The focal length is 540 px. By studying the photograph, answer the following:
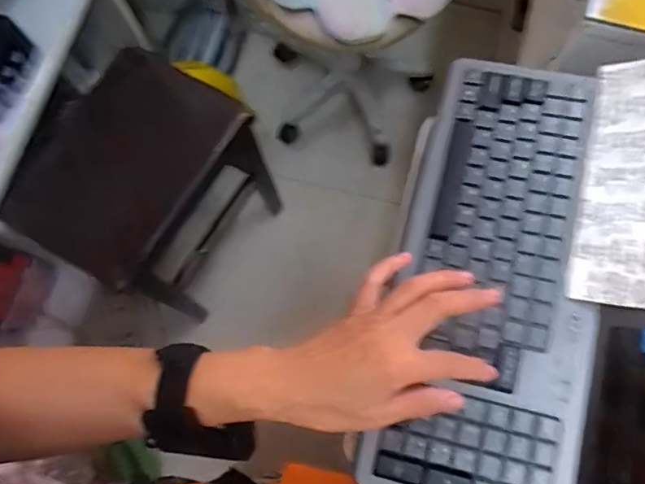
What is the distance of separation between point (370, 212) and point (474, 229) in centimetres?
91.6

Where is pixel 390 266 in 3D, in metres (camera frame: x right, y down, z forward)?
(0.051, 0.018, 0.405)

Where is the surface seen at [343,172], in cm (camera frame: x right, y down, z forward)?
(5.6, -17.9, 138.7)

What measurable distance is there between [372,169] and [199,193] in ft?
1.643

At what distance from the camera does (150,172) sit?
1.024m

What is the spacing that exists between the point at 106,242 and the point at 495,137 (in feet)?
2.746

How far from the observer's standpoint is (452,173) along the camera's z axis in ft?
1.560

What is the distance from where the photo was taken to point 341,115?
137.0 cm

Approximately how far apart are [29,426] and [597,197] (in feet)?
1.501

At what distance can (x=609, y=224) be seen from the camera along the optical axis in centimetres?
43.0

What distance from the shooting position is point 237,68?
4.807 feet

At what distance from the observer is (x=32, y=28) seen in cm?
106.0

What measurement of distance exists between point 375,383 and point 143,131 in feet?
2.570

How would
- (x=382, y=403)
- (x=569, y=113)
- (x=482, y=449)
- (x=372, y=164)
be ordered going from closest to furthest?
1. (x=382, y=403)
2. (x=482, y=449)
3. (x=569, y=113)
4. (x=372, y=164)

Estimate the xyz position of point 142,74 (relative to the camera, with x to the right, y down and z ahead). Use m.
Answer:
(-0.310, -0.291, 0.972)

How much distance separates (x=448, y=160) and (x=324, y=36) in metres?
0.622

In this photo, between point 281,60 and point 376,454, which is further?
point 281,60

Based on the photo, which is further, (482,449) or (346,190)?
(346,190)

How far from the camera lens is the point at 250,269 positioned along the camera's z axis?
1399 millimetres

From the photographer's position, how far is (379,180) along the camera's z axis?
136.8 cm

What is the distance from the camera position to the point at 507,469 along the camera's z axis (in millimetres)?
397

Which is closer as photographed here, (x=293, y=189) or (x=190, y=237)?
(x=190, y=237)

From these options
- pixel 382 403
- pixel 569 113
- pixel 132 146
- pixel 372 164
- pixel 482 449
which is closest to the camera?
pixel 382 403
